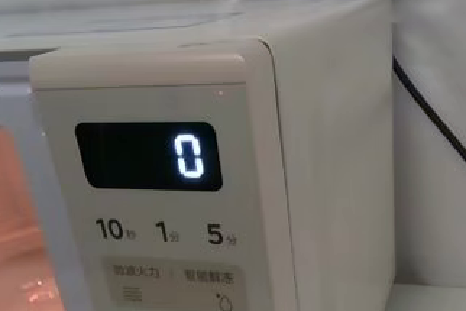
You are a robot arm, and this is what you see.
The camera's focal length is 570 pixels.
- Give your best guess for how wide the display located at x=172, y=156 is.
- 0.023 m
- I'd like the distance from the camera to the display located at x=172, y=156.
1. 0.299 m
2. 0.477 m
3. 0.188 m
4. 0.759 m
- 3
